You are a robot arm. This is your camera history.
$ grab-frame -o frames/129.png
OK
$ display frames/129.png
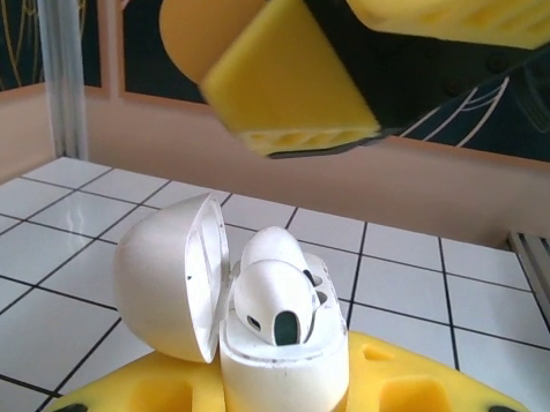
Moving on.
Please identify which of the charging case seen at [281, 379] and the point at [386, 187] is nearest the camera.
It's the charging case seen at [281, 379].
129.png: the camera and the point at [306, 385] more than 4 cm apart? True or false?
True
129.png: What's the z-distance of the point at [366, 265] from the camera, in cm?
Roughly 54 cm from the viewpoint.
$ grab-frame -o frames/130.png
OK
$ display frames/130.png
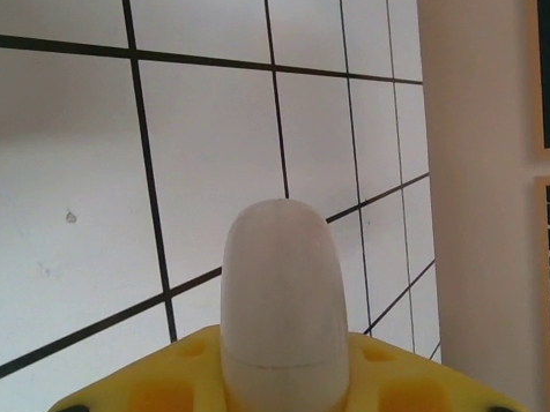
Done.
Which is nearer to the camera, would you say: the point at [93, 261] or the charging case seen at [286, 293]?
Pretty sure it's the charging case seen at [286, 293].
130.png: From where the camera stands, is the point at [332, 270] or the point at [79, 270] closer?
The point at [332, 270] is closer.
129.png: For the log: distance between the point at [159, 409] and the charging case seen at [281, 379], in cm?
2 cm
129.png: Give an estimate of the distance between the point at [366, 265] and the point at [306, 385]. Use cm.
49 cm
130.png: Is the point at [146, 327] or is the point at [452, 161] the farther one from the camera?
That's the point at [452, 161].
